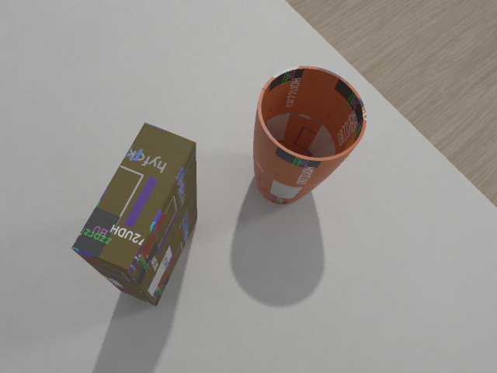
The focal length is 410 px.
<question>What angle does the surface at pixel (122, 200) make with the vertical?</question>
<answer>90°</answer>
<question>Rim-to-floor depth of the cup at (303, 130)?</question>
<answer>3.7 inches</answer>
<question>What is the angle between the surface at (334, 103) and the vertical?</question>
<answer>3°</answer>
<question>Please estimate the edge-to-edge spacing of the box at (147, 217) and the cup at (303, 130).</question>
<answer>1.7 inches</answer>
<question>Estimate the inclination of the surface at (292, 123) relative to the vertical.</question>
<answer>7°</answer>
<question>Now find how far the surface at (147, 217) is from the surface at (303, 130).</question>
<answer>6.4 inches</answer>
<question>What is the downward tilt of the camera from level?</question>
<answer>66°</answer>
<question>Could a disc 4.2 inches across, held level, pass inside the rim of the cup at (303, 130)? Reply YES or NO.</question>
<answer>NO</answer>
